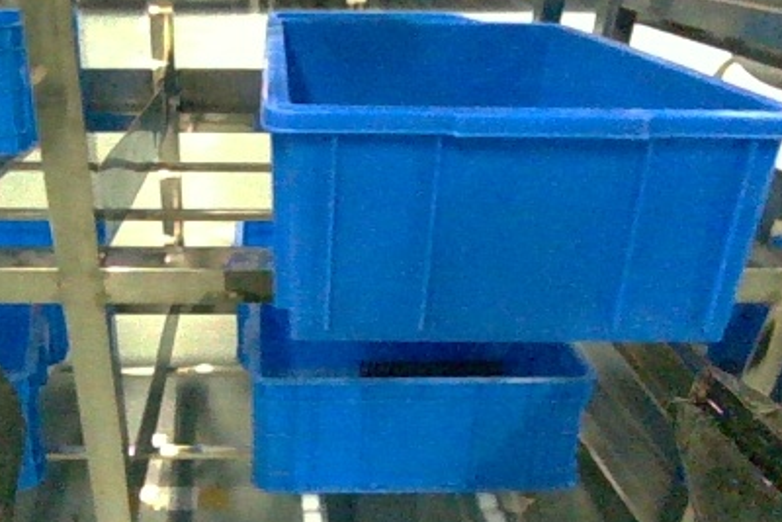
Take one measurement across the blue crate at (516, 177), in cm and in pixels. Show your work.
Actual size ~ 33.2 cm
Edge pixels: (273, 175), (768, 180)
Size in the image = sqrt((768 - 273)**2 + (180 - 175)**2) = 495 px
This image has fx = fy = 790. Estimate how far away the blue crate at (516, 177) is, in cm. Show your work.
Distance = focal length * actual size / size in the image = 790 * 33.2 / 495 = 53.0 cm
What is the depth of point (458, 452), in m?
1.008
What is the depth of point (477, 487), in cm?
102.7
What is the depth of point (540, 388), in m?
0.978
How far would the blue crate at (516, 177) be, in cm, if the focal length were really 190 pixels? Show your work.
Distance = focal length * actual size / size in the image = 190 * 33.2 / 495 = 12.7 cm
